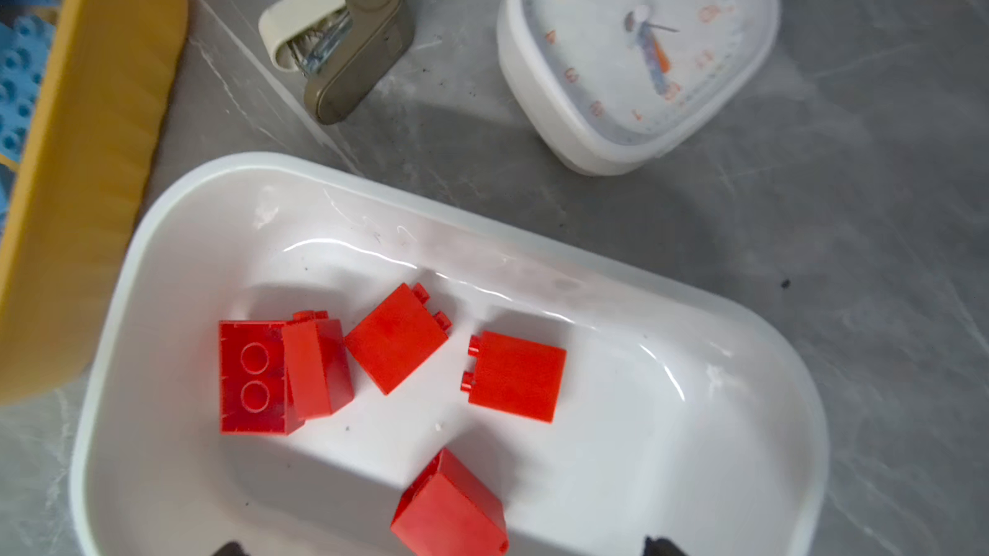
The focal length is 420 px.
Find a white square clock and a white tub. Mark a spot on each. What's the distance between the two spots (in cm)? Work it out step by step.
White square clock: pixel (641, 62), depth ≈ 16.3 cm
White tub: pixel (723, 326), depth ≈ 14.6 cm
Difference in the image plane ≈ 9.9 cm
Depth difference = 16.3 − 14.6 = 1.7 cm
Straight-line distance = √(difference in the image plane² + depth difference²) = √(9.9² + 1.7²) = 10.0 cm
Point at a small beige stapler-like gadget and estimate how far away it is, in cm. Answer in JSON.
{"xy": [343, 48], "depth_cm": 18.1}
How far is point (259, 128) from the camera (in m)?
0.21
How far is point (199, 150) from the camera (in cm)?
21.2
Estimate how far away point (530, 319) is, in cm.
20.0
